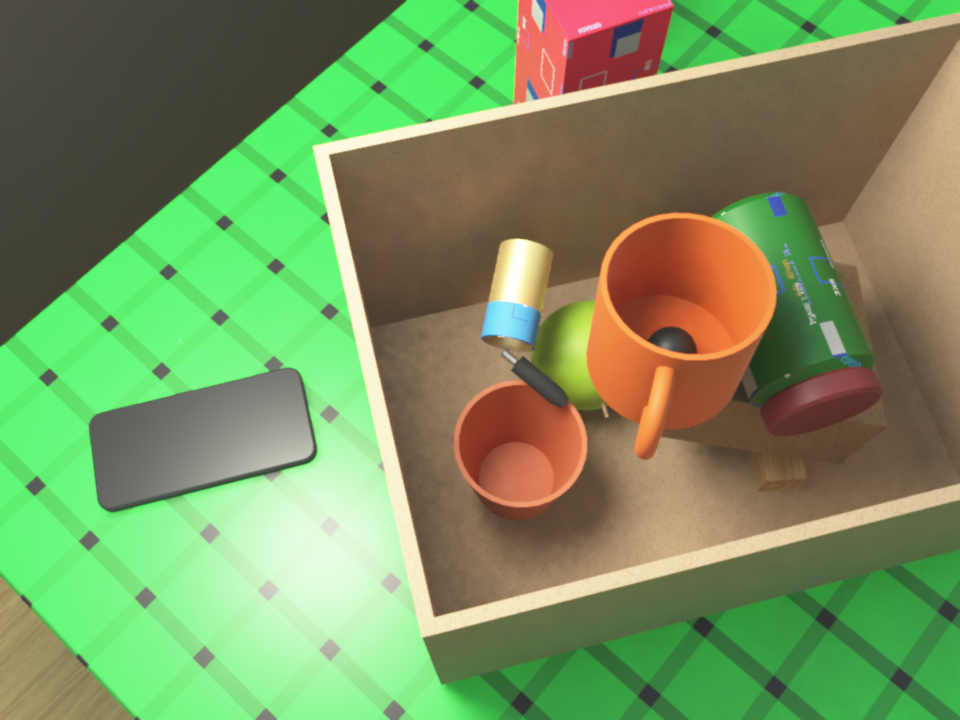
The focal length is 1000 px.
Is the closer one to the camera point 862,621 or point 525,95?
point 862,621

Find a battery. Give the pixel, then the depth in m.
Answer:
[517, 295], 0.591 m

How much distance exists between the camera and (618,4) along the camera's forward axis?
1.924ft

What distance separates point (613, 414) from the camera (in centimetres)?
69.9

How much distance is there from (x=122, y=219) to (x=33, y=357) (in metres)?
0.51

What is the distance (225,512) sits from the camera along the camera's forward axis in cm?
67.5

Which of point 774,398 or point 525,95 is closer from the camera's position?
point 774,398

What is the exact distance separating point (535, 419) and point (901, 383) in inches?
10.57

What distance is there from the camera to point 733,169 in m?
0.65

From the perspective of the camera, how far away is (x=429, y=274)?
0.67 m

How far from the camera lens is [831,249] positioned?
750 mm

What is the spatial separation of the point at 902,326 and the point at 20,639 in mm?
1077

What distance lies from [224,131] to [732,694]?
2.989ft

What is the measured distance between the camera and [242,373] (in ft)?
2.35

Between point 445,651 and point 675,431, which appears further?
point 675,431

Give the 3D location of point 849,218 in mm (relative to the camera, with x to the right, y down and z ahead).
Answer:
(277, -106, 749)

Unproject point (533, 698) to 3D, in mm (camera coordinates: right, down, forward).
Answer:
(34, 213, 628)

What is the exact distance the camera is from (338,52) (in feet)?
4.31

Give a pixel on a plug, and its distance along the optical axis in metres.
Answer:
(536, 379), 0.607 metres
